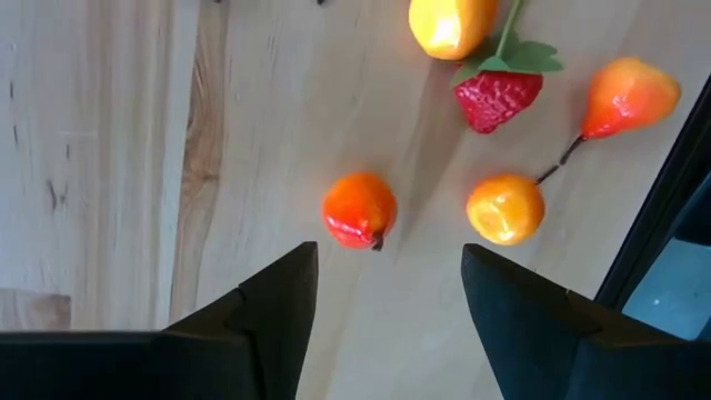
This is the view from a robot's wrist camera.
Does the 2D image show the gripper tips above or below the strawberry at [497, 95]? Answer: The gripper tips appear below the strawberry at [497, 95] in the 2D image.
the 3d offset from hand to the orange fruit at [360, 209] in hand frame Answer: Move 0.009 metres to the left, 0.004 metres up and 0.037 metres forward.
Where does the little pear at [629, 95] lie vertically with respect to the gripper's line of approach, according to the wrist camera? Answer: You need 0.047 metres up.
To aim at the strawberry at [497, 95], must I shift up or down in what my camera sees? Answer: The answer is up.
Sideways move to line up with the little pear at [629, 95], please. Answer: 0.098 metres to the right, roughly.
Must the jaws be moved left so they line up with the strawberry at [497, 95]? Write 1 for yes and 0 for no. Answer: 0
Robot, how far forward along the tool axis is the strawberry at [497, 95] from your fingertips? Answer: Around 0.043 metres to go.
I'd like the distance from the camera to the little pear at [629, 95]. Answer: 0.142 metres from the camera.
